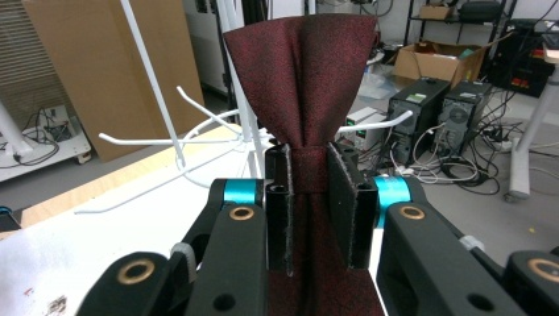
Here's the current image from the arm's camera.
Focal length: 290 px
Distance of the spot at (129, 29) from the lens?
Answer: about 1.609 metres
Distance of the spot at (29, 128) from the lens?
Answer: about 1.945 metres
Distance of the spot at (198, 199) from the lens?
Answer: about 0.457 metres
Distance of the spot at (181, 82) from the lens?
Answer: about 1.912 metres
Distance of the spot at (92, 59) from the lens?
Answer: about 1.558 metres
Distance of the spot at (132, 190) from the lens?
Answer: about 0.487 metres
